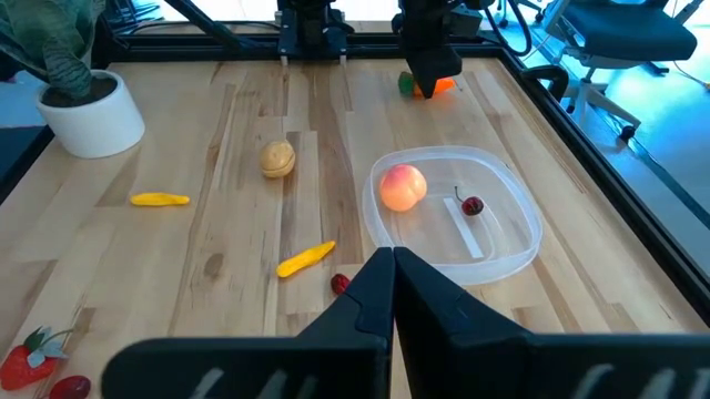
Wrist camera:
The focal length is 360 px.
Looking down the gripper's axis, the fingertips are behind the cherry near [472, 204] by 28.7 centimetres.
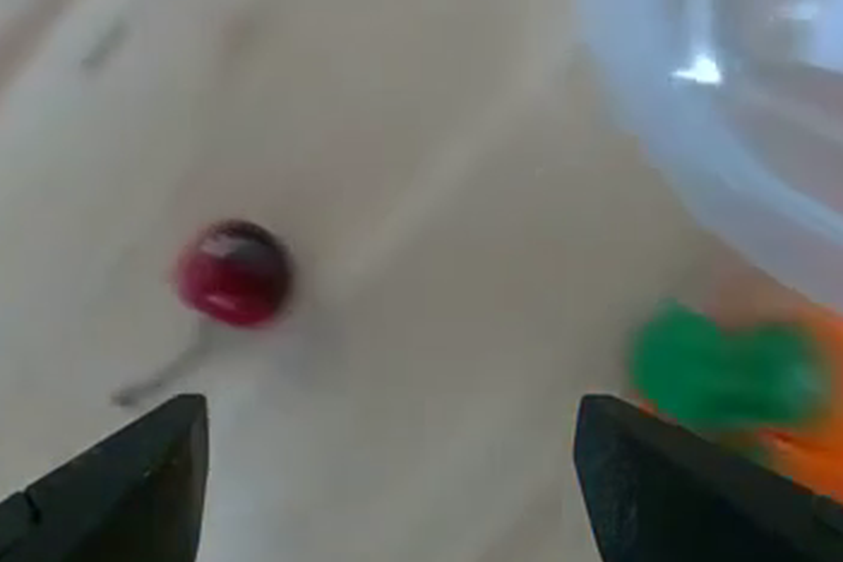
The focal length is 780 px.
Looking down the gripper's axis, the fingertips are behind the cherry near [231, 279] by 5.7 centimetres.
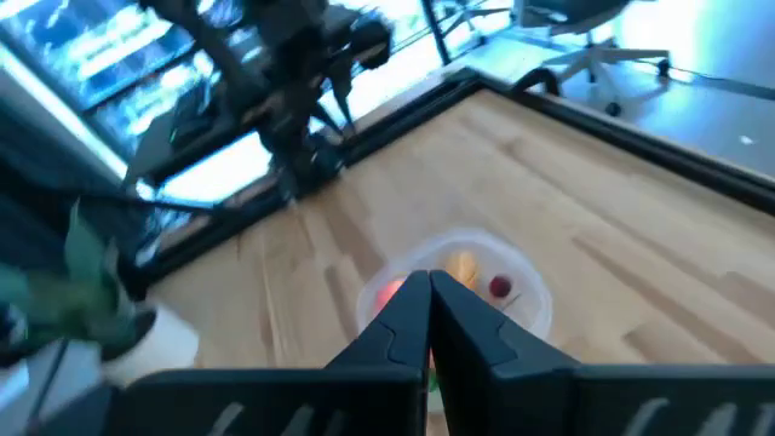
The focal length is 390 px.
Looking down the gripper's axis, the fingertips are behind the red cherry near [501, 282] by 25.4 centimetres.
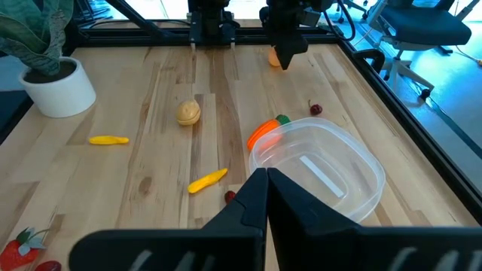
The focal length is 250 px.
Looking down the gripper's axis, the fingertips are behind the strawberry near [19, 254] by 11.3 centimetres.
